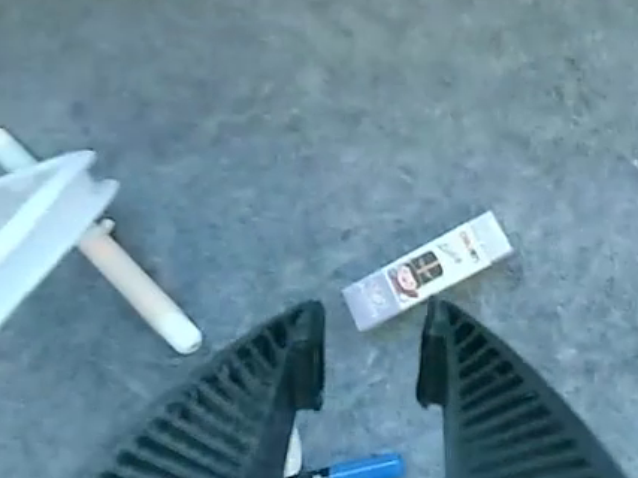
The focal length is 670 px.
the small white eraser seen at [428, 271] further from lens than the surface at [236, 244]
no
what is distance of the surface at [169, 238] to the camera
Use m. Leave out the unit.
0.287
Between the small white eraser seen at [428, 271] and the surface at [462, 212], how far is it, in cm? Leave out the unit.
2.9
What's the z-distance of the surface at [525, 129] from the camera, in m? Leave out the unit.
0.243
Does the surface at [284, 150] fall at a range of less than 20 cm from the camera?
no
